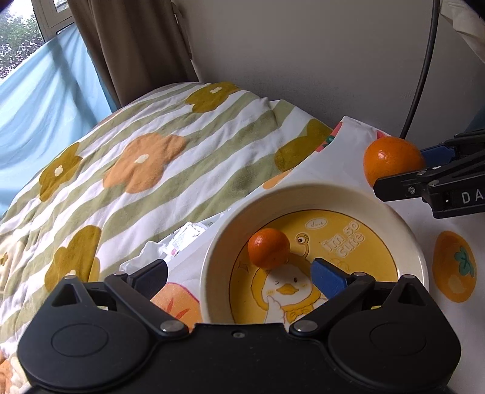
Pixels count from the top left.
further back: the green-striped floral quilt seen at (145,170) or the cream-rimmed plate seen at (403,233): the green-striped floral quilt
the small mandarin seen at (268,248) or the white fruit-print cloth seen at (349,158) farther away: the white fruit-print cloth
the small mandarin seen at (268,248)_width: 3.8cm
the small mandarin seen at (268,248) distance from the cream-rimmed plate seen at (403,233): 13.5cm
